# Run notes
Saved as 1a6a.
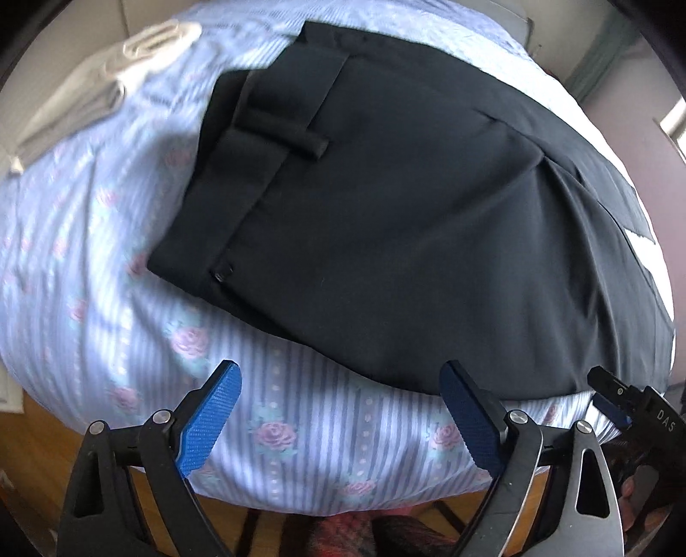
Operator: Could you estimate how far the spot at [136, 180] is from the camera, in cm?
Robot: Close to 14.7 cm.
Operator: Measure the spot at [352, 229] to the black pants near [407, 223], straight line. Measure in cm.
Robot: Roughly 3.1 cm.
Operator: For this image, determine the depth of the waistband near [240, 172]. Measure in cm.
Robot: Depth: 12.4 cm.
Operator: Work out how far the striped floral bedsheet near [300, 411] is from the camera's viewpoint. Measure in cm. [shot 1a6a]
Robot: Close to 13.2 cm.
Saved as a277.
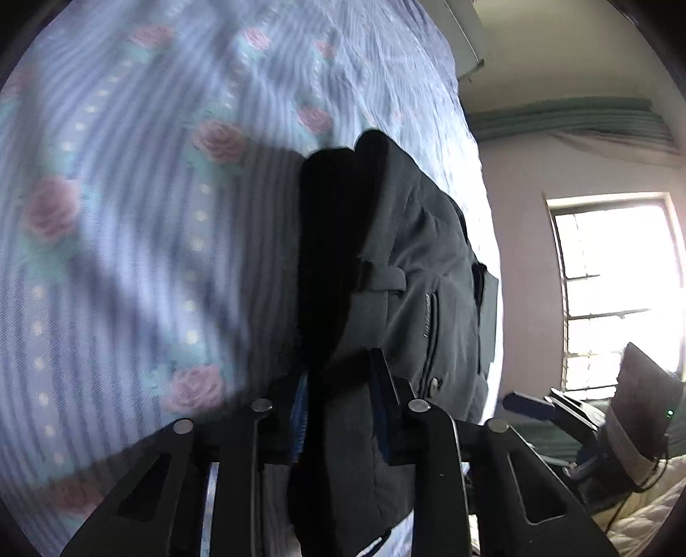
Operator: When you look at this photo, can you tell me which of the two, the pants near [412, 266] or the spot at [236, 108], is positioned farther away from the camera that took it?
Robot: The more distant is the pants near [412, 266].
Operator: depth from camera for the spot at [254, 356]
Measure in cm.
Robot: Roughly 8.5 cm from the viewpoint.
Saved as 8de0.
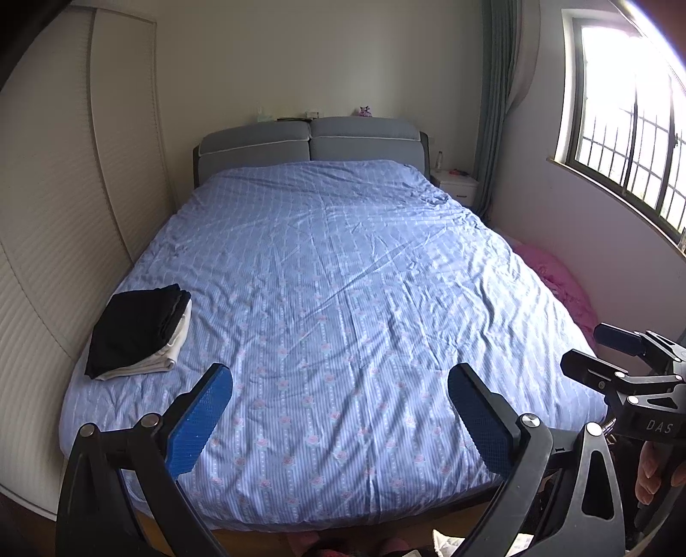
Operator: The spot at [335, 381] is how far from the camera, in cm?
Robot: About 56.6 cm from the camera.
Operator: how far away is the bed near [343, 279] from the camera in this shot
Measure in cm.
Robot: I'd say 83.1 cm.
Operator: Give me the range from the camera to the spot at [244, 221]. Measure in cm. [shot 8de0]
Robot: About 116.9 cm.
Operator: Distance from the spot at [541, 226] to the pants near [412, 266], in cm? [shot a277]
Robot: 193.2 cm or so.
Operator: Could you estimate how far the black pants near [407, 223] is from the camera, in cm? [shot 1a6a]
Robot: 13.7 cm, roughly.
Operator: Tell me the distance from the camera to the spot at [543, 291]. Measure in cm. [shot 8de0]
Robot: I'd say 79.3 cm.
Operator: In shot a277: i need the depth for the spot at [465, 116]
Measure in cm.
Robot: Around 175.8 cm.
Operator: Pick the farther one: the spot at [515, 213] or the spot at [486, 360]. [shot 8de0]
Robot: The spot at [515, 213], it's more distant.
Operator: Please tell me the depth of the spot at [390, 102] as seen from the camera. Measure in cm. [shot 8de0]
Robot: It's 183.6 cm away.
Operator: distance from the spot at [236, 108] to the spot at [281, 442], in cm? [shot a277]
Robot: I'd say 11.8 cm.
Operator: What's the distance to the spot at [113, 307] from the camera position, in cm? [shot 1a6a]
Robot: I'd estimate 12.4 cm.
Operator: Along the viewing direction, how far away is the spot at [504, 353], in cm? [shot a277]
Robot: About 152.2 cm.
